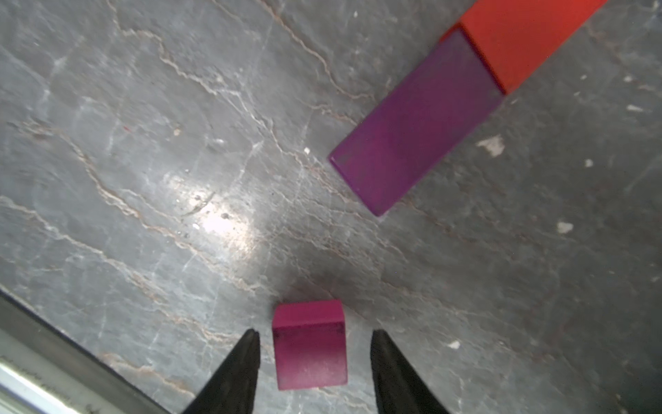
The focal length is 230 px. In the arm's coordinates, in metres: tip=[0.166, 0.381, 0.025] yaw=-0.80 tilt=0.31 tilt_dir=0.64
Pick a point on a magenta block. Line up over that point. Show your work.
Magenta block: at (310, 343)
Going straight down, the gripper lands at: (322, 339)
Offset right in the picture ≈ -0.004 m
Offset up in the picture ≈ 0.000 m
Picture right, in the arm's axes = (cos(yaw), sin(yaw)) = (cos(-0.80), sin(-0.80)) = (0.697, -0.717)
Picture up, in the arm's axes = (-sin(yaw), cos(yaw)) = (0.717, 0.697)
Move = offset right × picture right + offset up × picture up = -0.004 × (0.697, -0.717) + 0.000 × (0.717, 0.697) = (-0.003, 0.003) m
New position = tip + move = (0.166, 0.381) + (-0.003, 0.003) = (0.163, 0.384) m
Distance to move = √((-0.003)² + 0.003²) = 0.004 m
Already lined up (within 0.02 m)? 0.004 < 0.02, so yes
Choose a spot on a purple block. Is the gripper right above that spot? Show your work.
Purple block: at (411, 121)
Going straight down, the gripper lands at: (322, 339)
Offset right in the picture ≈ 0.031 m
Offset up in the picture ≈ 0.080 m
Picture right, in the arm's axes = (cos(yaw), sin(yaw)) = (cos(-0.80), sin(-0.80)) = (0.697, -0.717)
Picture up, in the arm's axes = (-sin(yaw), cos(yaw)) = (0.717, 0.697)
Move = offset right × picture right + offset up × picture up = 0.031 × (0.697, -0.717) + 0.080 × (0.717, 0.697) = (0.079, 0.034) m
New position = tip + move = (0.166, 0.381) + (0.079, 0.034) = (0.245, 0.415) m
Distance to move = √(0.079² + 0.034²) = 0.086 m
Lined up (within 0.02 m)? 0.086 ≥ 0.02, so no
